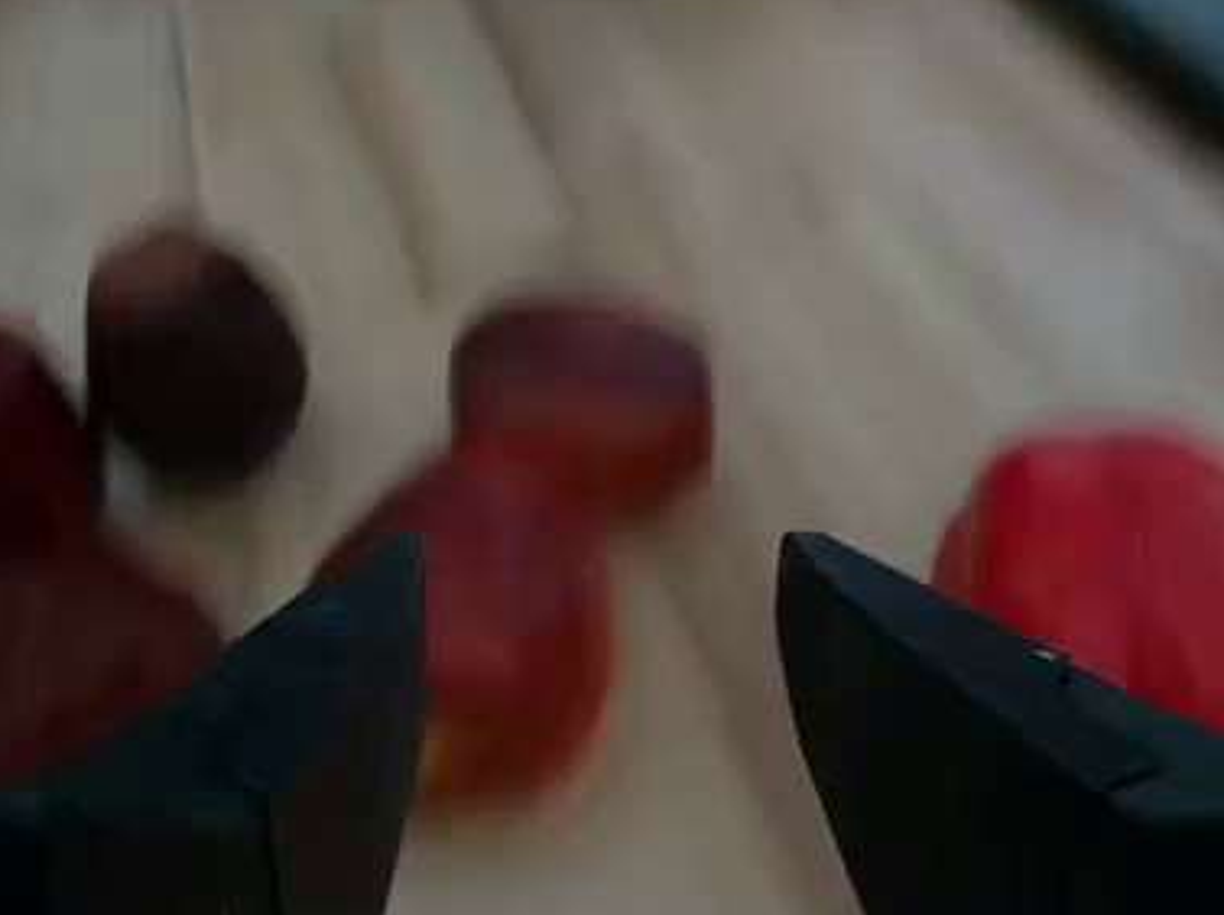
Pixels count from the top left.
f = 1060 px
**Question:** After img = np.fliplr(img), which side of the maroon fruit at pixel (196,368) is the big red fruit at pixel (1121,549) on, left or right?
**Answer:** left

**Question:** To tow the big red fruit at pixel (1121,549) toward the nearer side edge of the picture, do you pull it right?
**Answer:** yes

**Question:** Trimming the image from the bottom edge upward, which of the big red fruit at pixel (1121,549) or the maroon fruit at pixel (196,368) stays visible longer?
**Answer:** the maroon fruit

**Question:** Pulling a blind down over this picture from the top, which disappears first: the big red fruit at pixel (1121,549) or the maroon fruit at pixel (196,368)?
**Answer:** the maroon fruit

